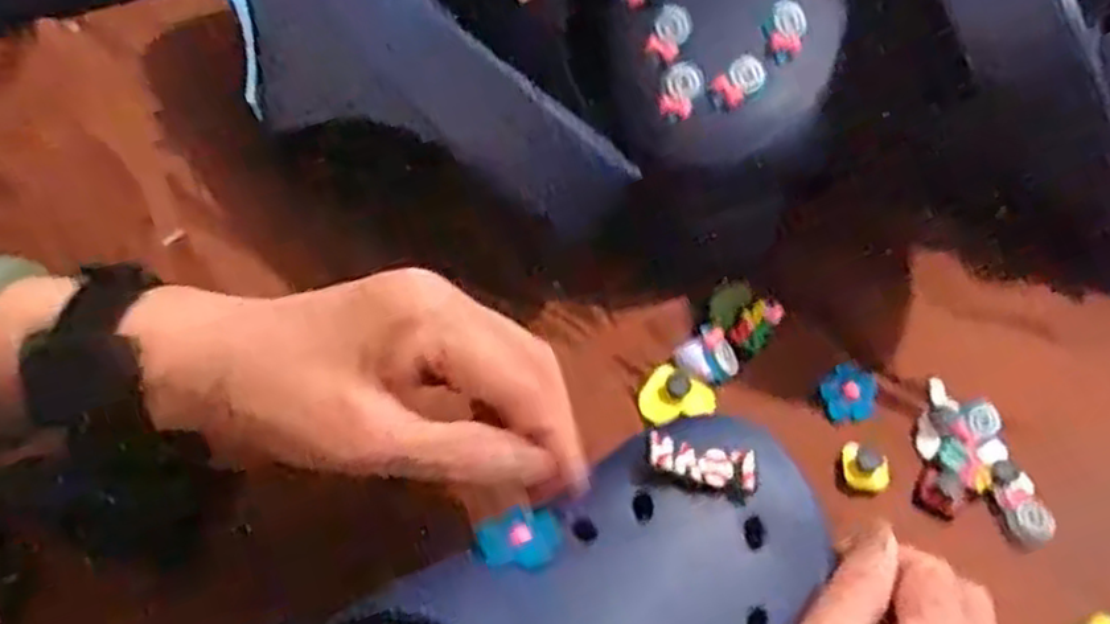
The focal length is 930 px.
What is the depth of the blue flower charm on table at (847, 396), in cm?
40.9
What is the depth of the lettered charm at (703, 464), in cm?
32.4
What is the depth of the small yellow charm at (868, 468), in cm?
38.8
